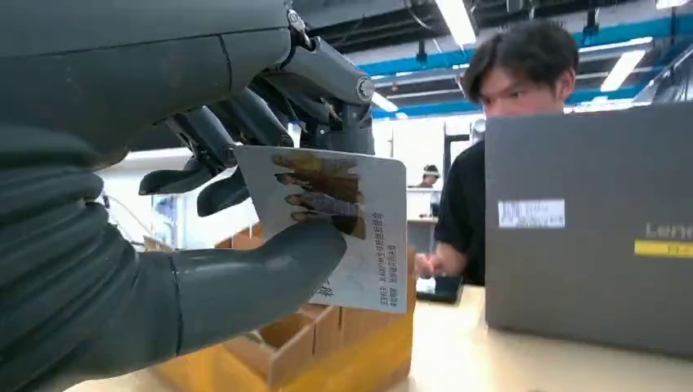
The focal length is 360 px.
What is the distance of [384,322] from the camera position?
27.9cm

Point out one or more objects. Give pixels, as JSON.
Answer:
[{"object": "card", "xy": [343, 221]}]
